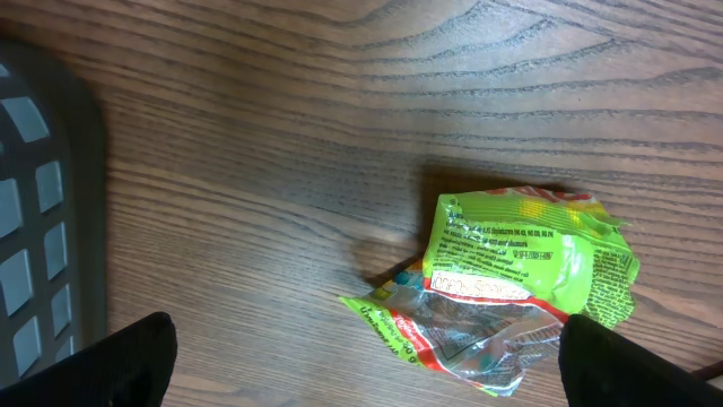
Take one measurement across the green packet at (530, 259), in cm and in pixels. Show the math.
Physical size ≈ 12.6 cm
Endpoints: (428, 366), (592, 196)
Apparent size = √((592 - 428)² + (366 - 196)²) = 236 px
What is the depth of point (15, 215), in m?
0.148
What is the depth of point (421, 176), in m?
0.204
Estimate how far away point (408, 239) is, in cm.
22.0
